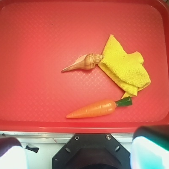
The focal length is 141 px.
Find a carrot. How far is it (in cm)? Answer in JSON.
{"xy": [96, 108], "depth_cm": 26.2}
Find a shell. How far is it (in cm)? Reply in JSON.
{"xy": [84, 62], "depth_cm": 26.5}
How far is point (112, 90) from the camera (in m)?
0.288
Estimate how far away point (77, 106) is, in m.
0.283
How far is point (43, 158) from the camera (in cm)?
28.2
